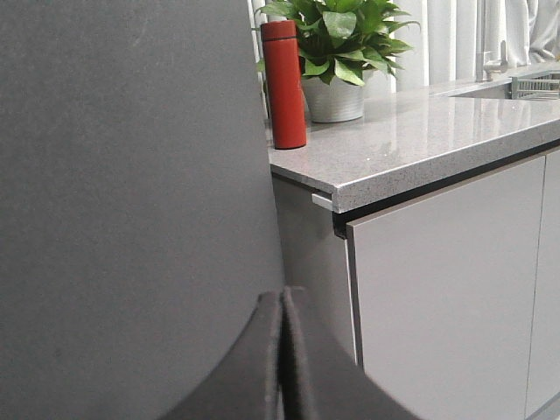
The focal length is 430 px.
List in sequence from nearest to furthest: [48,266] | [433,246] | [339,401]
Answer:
1. [339,401]
2. [48,266]
3. [433,246]

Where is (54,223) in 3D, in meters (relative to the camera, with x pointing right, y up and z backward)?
(-0.177, -0.017, -0.333)

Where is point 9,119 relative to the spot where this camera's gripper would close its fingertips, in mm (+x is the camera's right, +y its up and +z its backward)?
(-192, 89, -185)

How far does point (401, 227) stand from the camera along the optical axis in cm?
72.7

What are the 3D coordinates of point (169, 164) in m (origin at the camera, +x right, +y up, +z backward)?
(-0.109, 0.034, -0.410)

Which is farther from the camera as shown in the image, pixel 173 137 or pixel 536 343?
pixel 536 343

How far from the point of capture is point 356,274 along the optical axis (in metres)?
0.704

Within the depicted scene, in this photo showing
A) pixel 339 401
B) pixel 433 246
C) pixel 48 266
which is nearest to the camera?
pixel 339 401

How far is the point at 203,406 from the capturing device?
65 mm

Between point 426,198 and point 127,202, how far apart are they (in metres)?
0.532

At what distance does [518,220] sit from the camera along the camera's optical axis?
89.7 cm

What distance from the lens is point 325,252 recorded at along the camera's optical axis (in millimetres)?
750

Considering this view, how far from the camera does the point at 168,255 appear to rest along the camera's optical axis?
0.424 m

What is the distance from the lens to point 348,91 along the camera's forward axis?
3.487 ft

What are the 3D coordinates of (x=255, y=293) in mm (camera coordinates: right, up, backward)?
(-36, -116, -539)

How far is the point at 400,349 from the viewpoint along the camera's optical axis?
0.790m

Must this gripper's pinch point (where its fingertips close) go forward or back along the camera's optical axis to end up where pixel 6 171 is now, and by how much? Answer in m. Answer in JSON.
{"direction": "forward", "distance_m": 0.189}

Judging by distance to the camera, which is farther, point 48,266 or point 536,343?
point 536,343

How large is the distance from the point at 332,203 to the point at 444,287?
0.321 metres

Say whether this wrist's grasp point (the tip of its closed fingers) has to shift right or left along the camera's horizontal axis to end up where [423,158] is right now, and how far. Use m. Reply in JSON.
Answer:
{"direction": "right", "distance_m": 0.231}

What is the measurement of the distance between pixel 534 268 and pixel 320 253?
54.6 centimetres

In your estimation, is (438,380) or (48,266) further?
(438,380)

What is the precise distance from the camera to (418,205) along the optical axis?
0.735m

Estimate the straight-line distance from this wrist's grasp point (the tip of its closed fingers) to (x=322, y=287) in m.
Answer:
0.687

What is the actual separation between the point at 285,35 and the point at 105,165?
567 mm

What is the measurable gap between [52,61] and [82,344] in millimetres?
231

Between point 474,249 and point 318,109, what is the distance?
0.496 m
